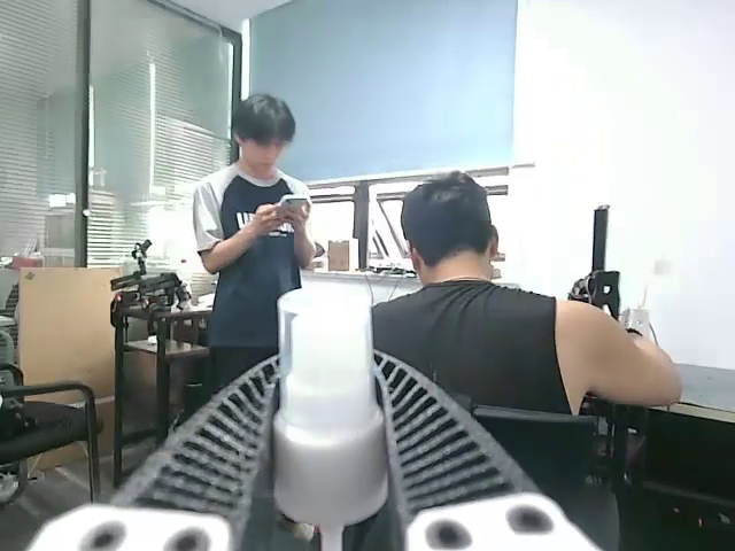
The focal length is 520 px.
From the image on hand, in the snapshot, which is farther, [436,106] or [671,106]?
[436,106]

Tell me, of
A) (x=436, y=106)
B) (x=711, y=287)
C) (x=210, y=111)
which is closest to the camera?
(x=711, y=287)

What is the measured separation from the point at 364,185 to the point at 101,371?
4.042 feet

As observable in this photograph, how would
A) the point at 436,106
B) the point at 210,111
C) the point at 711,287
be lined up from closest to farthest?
the point at 711,287 < the point at 436,106 < the point at 210,111

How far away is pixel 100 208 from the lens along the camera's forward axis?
224.4 cm

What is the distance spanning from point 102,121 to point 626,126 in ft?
6.729

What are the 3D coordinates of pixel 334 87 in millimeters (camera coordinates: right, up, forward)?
(-112, 776, 2260)

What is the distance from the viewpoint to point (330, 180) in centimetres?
227.2

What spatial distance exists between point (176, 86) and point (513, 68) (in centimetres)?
159.1

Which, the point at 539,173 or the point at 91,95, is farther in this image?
the point at 91,95

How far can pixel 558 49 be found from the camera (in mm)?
1722

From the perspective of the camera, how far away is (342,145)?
2.229m

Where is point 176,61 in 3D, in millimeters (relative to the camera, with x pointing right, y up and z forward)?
(-887, 989, 2516)

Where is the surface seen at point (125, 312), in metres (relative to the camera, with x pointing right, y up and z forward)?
(-0.756, -0.148, 1.682)

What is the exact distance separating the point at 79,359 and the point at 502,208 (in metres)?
1.582

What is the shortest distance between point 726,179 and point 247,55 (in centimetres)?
209.5

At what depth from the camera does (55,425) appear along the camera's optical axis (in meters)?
1.325

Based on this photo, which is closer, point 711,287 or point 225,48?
point 711,287

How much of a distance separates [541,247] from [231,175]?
1.069 m

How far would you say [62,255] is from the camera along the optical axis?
2116 mm

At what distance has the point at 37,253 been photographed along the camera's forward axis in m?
2.052

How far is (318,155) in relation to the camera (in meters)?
2.307

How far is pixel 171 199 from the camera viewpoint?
2483mm
